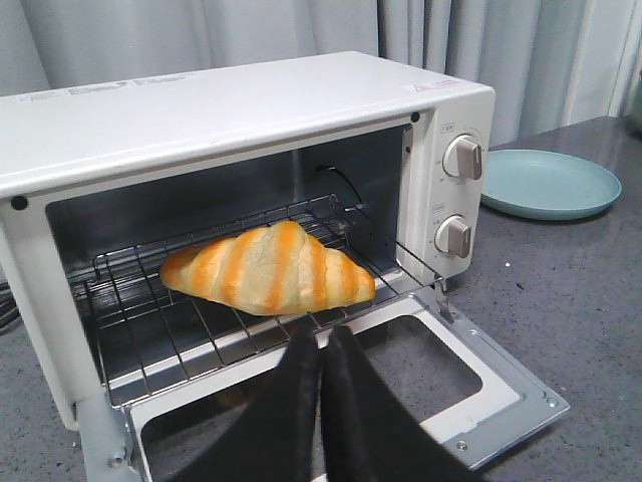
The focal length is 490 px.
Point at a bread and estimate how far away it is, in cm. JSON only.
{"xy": [275, 270], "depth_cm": 32.2}
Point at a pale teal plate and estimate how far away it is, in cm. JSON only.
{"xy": [534, 185], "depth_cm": 67.1}
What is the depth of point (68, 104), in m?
0.38
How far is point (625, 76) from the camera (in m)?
0.89
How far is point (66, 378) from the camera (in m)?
0.31
